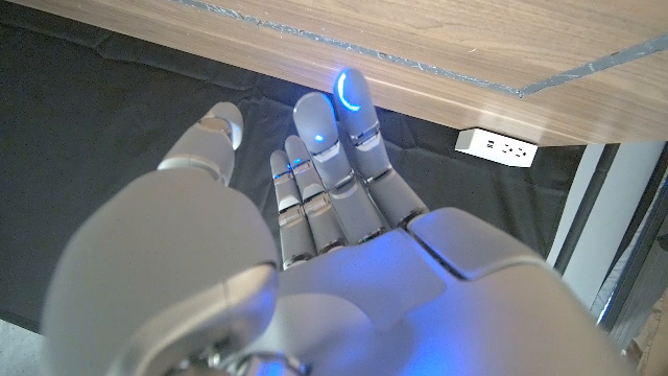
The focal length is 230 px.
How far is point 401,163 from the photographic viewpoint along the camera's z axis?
57.1cm

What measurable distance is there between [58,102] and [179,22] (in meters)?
0.495

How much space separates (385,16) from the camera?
22.3cm

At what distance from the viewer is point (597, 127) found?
332mm

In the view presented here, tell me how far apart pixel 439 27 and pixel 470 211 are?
1.530ft

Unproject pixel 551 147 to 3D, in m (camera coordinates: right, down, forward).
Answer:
(0.482, -0.091, 0.505)

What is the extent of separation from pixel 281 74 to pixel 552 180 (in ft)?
2.105

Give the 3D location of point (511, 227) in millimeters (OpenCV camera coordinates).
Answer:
(433, 73, 551)

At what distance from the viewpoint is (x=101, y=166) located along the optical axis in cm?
60.4

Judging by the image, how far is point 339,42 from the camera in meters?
0.302

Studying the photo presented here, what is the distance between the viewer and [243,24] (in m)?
0.328

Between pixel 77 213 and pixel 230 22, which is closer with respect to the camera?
pixel 230 22

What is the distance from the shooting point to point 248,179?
0.584 m

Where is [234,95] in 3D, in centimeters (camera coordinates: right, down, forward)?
(-23.2, -22.0, 57.2)

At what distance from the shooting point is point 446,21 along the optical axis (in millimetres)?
206

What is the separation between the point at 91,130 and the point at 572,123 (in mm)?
1003

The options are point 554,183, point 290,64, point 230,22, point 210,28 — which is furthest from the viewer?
point 554,183

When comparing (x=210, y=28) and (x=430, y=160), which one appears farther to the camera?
(x=430, y=160)

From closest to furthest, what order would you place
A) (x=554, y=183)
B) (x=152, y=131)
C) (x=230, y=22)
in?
(x=230, y=22)
(x=554, y=183)
(x=152, y=131)

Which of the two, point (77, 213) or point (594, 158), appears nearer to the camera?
point (594, 158)

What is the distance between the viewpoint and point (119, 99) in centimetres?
59.1

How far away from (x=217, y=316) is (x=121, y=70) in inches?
31.44

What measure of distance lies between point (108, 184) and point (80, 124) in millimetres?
155
